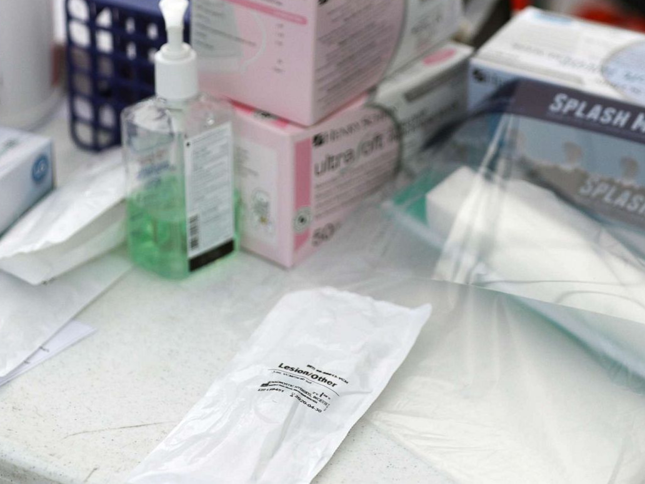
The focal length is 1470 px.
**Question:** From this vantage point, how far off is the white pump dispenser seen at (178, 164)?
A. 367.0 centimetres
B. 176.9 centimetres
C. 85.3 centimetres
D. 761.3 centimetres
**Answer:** C

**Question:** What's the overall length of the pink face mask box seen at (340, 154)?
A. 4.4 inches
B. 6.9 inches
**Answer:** B

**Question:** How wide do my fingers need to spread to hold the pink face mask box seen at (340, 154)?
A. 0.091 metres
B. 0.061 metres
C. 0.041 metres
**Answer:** A

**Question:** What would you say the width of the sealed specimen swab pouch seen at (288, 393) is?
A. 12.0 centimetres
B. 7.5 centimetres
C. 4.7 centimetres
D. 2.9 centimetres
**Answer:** B

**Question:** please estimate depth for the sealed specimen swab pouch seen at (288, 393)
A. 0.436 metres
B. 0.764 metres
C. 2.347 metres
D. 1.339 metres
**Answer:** B

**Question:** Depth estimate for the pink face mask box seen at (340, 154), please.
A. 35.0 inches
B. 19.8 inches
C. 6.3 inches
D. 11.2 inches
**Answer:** A

